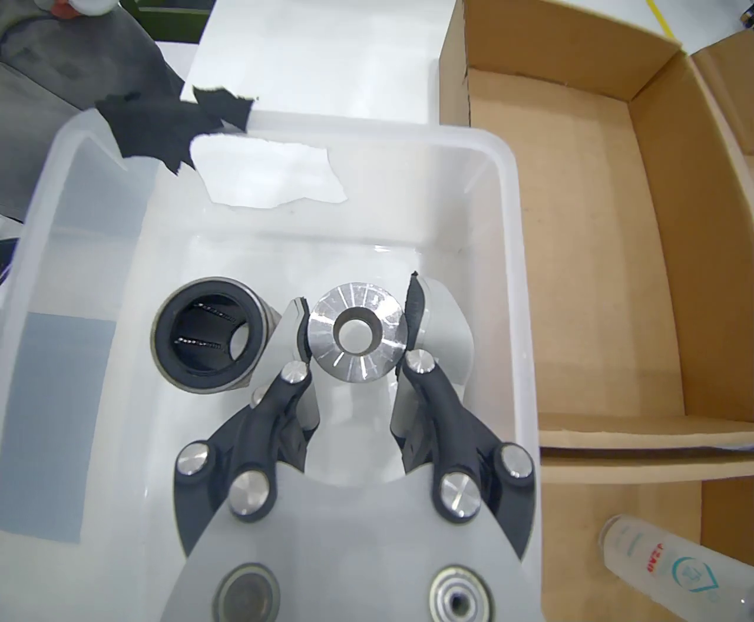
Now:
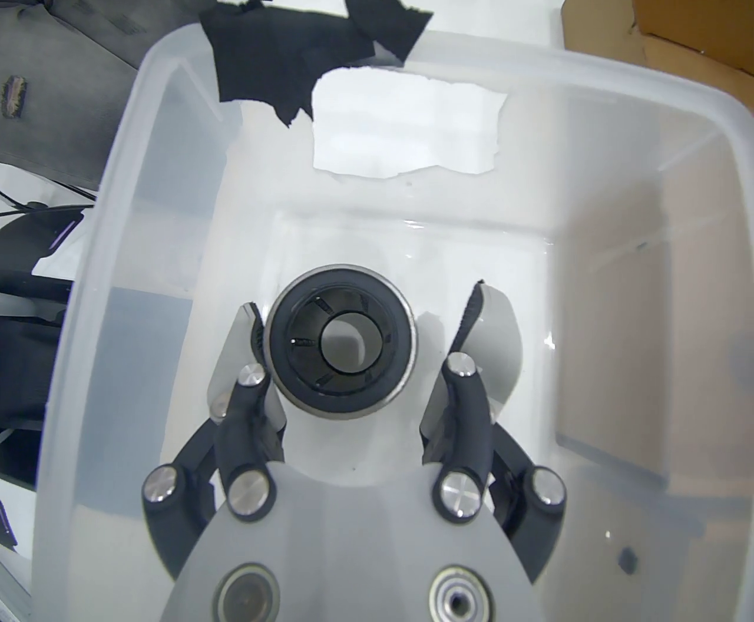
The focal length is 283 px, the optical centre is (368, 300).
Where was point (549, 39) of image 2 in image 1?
[426, 87]
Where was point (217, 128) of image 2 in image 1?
[123, 176]
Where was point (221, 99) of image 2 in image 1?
[123, 156]
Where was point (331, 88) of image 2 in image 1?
[205, 147]
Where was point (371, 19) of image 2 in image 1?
[214, 105]
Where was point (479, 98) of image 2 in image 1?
[308, 151]
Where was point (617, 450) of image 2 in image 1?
hidden
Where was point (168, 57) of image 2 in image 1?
[76, 132]
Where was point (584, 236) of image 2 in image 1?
[439, 246]
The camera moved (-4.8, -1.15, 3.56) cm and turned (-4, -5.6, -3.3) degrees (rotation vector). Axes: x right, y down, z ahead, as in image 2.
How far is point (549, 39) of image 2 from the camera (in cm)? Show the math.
Same point in image 1: (426, 87)
Lens distortion: too large to triangulate
Estimated depth ≈ 19.6 cm
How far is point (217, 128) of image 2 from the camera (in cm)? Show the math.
Same point in image 1: (123, 176)
Lens distortion: too large to triangulate
Estimated depth ≈ 11.0 cm
